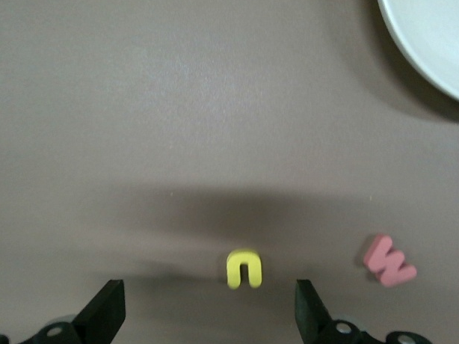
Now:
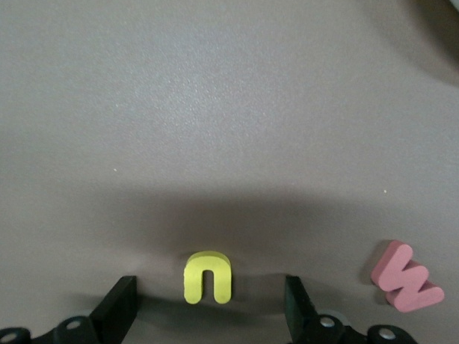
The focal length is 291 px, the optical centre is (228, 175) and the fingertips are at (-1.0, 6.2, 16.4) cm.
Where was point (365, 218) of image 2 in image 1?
[356, 218]
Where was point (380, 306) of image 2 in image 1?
[371, 283]
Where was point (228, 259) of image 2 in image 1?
[258, 254]
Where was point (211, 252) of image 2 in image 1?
[245, 250]
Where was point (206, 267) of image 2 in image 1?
[242, 261]
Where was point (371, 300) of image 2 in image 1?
[364, 279]
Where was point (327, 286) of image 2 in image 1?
[331, 270]
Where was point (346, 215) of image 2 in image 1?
[342, 216]
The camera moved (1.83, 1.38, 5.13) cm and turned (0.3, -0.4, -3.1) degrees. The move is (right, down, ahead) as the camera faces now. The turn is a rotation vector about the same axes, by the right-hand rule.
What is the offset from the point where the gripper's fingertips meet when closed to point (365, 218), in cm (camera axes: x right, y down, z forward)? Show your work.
In image 1: (356, 218)
Lens distortion: small, but the parallax is too slight for a reliable depth
Depth by eye ~ 14.6 cm
Right of the camera = (x - centre x) * depth / focal length = (365 - 228) * 14.6 / 291 = 6.9 cm
Down from the camera = (y - centre y) * depth / focal length = (218 - 175) * 14.6 / 291 = 2.2 cm
From the fingertips = (right, down, depth) - fingertips = (6.9, 2.2, 14.6) - (-1.0, 6.2, 16.4) = (7.9, -4.0, -1.8) cm
Between the fingers? no
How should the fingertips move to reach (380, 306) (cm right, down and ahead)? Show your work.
In image 1: (371, 283)
Lens distortion: small
Without the rotation = (371, 283) rotated by (-0.3, 0.4, 3.1) degrees = (368, 293)
Disparity in y = 293 - 306 = -13 px
Pixels from centre = 293 - 175 = 118 px
Depth = (focal length * move down - pixels from centre * move ahead) / disparity = (291 * 1.38 - 118 * 5.13) / (-13) = (401.58 - 605.34) / (-13) = -203.76 / (-13) = 15.7 cm
Right of the camera ~ 8.4 cm
Down from the camera ~ 7.1 cm
From the fingertips = (right, down, depth) - fingertips = (8.4, 7.1, 15.7) - (-1.0, 6.2, 16.4) = (9.4, 0.9, -0.7) cm
Between the fingers? no
